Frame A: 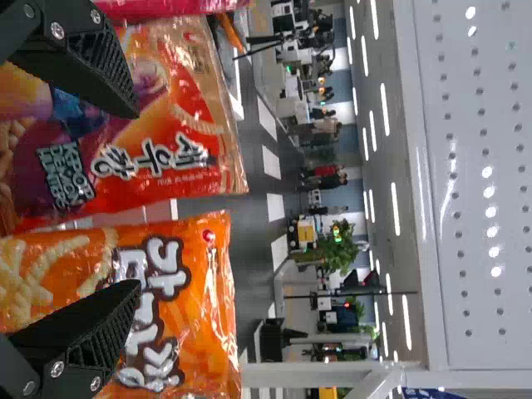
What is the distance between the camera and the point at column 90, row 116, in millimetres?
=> Seen from the camera, the point at column 90, row 116 lies at a depth of 257mm.
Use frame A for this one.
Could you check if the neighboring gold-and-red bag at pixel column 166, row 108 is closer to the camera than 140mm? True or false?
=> False.
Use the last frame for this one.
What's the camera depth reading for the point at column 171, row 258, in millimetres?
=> The picture puts the point at column 171, row 258 at a depth of 266mm.
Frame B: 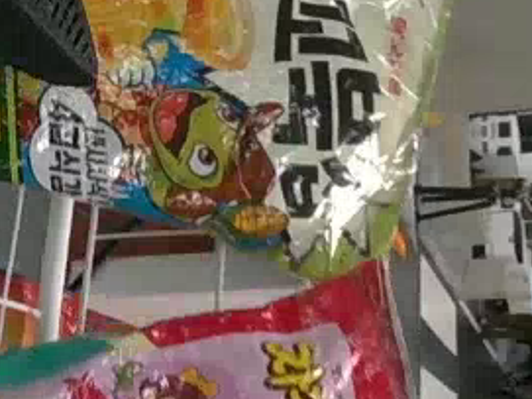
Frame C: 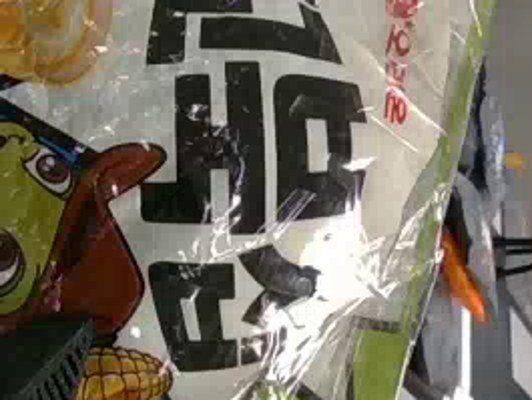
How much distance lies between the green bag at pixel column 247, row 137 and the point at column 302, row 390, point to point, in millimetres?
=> As the crow flies, the green bag at pixel column 247, row 137 to the point at column 302, row 390 is 66mm.
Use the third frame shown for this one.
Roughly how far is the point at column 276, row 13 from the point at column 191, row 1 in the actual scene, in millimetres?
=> Taking depth into account, the point at column 276, row 13 and the point at column 191, row 1 are 21mm apart.
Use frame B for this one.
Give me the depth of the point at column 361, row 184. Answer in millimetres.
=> The z-distance from the camera to the point at column 361, row 184 is 382mm.
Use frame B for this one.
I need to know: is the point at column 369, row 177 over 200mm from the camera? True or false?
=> True.
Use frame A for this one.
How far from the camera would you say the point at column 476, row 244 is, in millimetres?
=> Measured from the camera, the point at column 476, row 244 is 245mm away.
